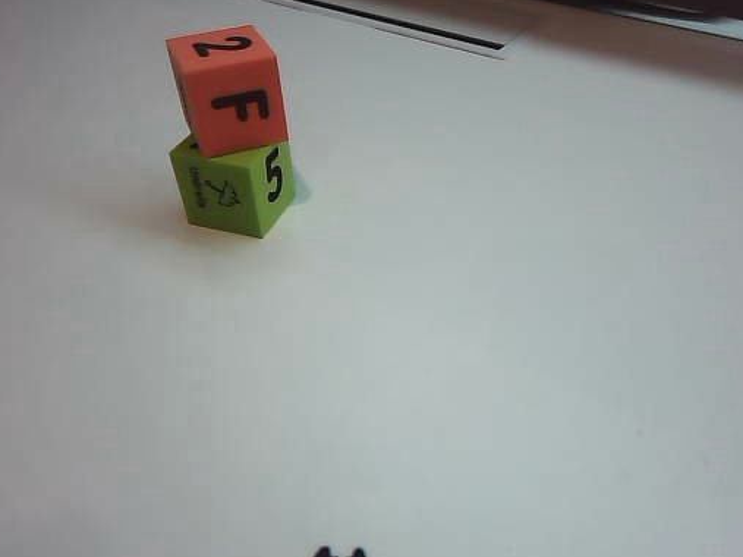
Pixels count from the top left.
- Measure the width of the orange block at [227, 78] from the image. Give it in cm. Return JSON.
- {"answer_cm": 5.5}
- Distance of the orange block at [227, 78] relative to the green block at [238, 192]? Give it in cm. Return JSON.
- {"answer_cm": 6.4}
